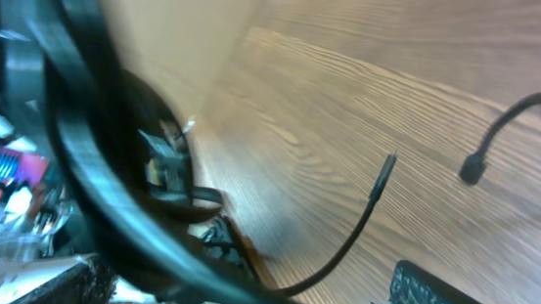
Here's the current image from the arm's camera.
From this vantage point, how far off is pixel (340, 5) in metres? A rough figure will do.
0.61 m
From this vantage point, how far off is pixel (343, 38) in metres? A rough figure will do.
0.57 m
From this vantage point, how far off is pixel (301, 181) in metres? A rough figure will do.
0.51 m
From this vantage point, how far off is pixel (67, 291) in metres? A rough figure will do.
0.07 m
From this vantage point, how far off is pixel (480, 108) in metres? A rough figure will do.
0.35 m
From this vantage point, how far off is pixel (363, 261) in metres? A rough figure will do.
0.38 m
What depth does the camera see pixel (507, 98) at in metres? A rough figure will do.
0.33 m
